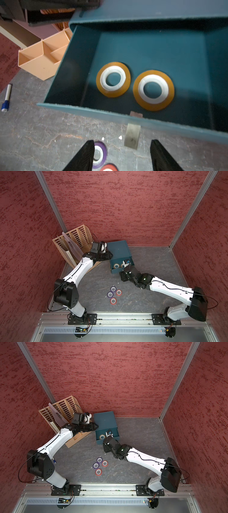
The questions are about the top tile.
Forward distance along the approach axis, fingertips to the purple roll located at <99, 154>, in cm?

10.2

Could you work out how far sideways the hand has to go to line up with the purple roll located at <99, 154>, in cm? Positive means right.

-5.7

